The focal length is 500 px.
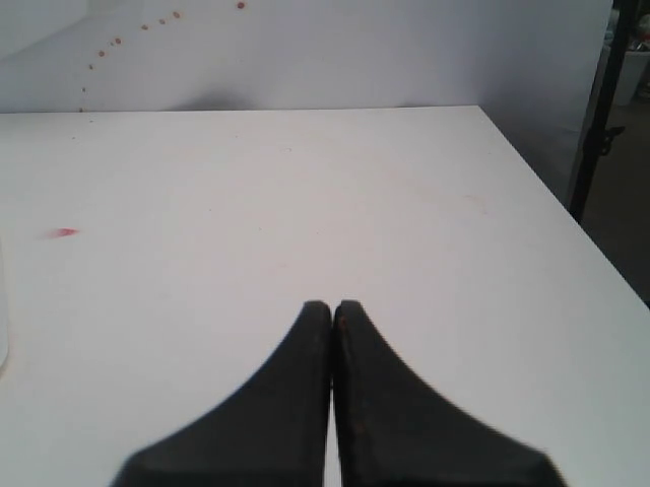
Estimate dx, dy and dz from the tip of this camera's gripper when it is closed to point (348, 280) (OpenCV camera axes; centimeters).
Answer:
(1.8, 1.2, 28.2)

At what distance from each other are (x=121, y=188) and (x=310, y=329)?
18.77 inches

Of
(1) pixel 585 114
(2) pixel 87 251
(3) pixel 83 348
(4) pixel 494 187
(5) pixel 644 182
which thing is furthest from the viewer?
(5) pixel 644 182

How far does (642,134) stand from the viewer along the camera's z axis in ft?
8.425

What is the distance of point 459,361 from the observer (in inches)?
13.11

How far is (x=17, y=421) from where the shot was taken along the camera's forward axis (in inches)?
11.59

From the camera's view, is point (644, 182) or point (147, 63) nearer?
point (147, 63)

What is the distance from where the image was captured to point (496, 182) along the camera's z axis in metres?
0.541

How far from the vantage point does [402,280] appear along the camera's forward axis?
0.402 metres

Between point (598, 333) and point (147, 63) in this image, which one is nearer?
point (598, 333)

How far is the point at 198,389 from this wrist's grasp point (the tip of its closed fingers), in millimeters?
221

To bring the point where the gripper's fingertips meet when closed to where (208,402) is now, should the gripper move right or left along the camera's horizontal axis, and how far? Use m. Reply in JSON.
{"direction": "left", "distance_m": 0.072}

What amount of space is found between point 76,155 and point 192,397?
394 millimetres

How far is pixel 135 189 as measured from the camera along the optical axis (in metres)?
0.523

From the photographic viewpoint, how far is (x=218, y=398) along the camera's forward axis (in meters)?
0.308

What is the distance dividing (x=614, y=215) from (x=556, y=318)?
1.818 metres

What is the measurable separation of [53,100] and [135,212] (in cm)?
31.7

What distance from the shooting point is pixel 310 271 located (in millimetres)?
412

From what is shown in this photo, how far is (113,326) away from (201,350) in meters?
0.071

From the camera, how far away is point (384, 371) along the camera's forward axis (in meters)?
0.083

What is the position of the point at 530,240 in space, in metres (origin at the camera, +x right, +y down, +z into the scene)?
(0.184, 0.016, 0.449)

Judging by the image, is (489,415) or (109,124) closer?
(489,415)

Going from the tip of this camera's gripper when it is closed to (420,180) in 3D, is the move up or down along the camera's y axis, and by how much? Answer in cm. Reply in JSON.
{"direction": "up", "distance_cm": 8.1}

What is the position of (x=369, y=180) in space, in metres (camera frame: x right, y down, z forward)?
(0.049, -0.047, 0.543)

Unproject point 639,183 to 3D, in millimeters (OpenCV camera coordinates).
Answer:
(1332, -171, 2136)

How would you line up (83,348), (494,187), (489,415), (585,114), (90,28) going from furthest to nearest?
(585,114)
(90,28)
(494,187)
(83,348)
(489,415)

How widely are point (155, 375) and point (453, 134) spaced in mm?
478
